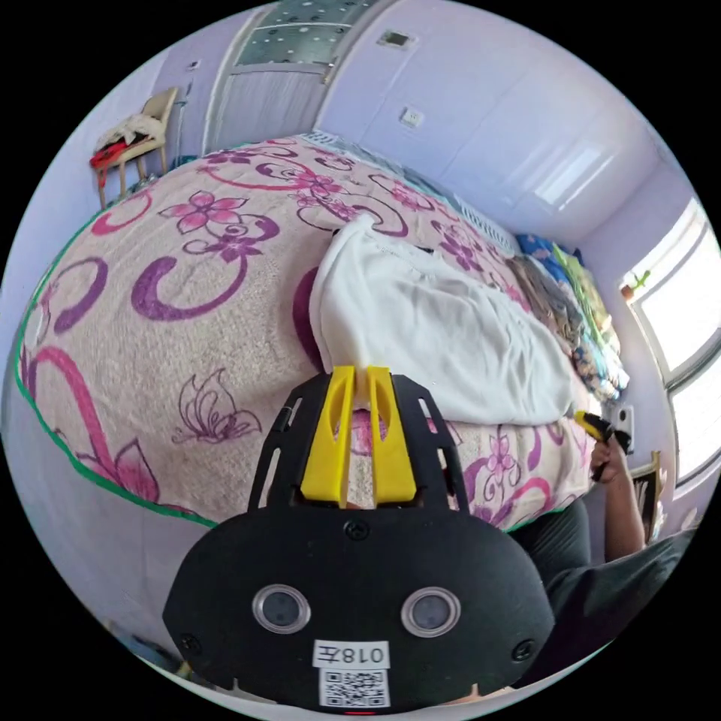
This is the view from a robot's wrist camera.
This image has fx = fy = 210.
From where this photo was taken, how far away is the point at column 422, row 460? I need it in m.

0.07 meters

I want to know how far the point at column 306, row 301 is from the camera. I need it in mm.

212 millimeters

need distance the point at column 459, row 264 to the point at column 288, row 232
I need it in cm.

40 centimeters

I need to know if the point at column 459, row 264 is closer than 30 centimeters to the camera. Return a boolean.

false

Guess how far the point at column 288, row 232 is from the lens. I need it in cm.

26 centimeters

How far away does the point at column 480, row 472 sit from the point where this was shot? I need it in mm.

214 millimeters

